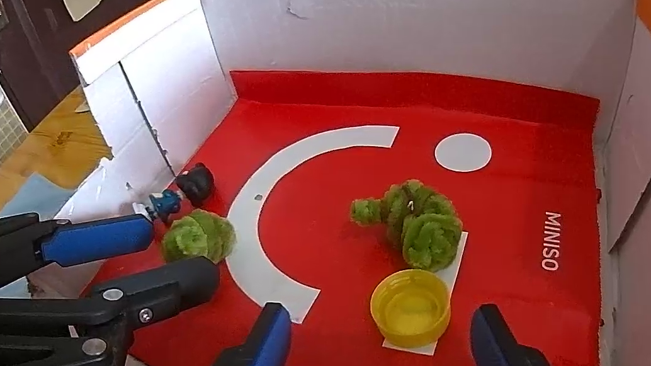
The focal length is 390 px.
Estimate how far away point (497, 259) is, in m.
0.166
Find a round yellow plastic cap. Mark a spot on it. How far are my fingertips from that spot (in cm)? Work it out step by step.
Where the fingertips would meet: at (381, 320), depth ≈ 12.9 cm
Round yellow plastic cap: at (411, 308), depth ≈ 14.8 cm
Ahead = object depth − fingertip depth = 14.8 − 12.9 = 1.9 cm
Right of the fingertips ≈ 1.2 cm
Down from the fingertips ≈ 0.1 cm
Distance = √(ahead² + right² + down²) = √(1.9² + 1.2² + 0.1²) = 2.2 cm
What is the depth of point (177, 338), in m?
0.153
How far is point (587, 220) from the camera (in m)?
0.172
